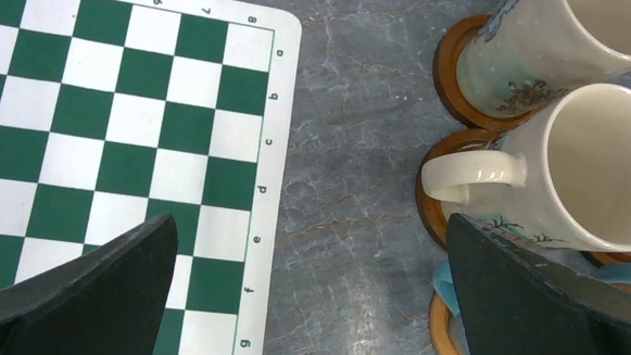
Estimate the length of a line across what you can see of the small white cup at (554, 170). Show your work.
Real size: about 7.6 cm
Edge pixels: (530, 119), (593, 250)
Size in the image = sqrt((593 - 530)^2 + (250 - 119)^2) = 145 px
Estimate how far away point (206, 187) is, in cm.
34.5
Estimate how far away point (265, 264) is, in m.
0.343
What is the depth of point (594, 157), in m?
0.298
